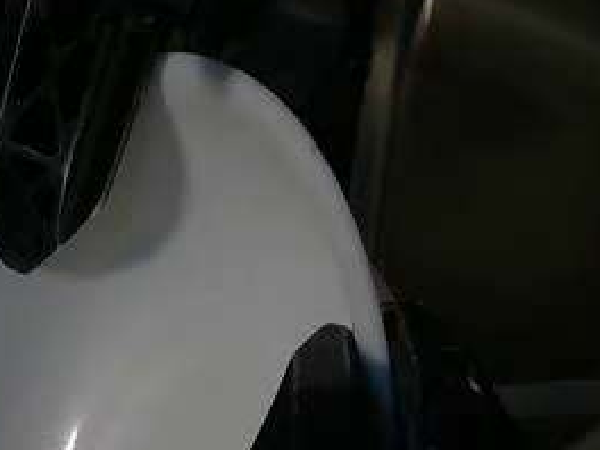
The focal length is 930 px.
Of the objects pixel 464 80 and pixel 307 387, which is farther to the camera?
pixel 464 80

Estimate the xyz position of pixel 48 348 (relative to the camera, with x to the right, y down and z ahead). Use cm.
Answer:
(-4.8, 2.3, 17.7)

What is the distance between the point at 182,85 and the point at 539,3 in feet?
1.41

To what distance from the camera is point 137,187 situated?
157 millimetres

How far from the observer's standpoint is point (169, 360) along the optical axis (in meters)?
0.16

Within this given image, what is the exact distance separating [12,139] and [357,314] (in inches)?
3.15

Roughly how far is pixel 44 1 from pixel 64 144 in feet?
0.08

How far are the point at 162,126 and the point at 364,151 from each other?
1.171 ft

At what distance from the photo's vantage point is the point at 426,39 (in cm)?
52.4

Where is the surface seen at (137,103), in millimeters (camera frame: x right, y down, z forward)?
(-26, -20, 148)

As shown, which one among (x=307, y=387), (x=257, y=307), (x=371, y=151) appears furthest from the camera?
(x=371, y=151)

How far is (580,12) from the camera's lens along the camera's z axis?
525mm

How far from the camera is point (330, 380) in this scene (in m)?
0.09

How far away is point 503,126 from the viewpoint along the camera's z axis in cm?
51.5

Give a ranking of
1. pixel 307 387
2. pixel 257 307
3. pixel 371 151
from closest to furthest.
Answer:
pixel 307 387, pixel 257 307, pixel 371 151

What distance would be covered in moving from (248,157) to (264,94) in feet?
0.04

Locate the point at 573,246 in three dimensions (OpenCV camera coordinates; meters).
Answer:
(0.150, 0.011, 0.501)

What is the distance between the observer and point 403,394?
8.8cm

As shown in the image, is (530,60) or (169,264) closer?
(169,264)

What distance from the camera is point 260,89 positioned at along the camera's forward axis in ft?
0.42

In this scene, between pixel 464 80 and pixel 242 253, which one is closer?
pixel 242 253

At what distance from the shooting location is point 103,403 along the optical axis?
0.17 metres

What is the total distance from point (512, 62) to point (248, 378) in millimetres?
424
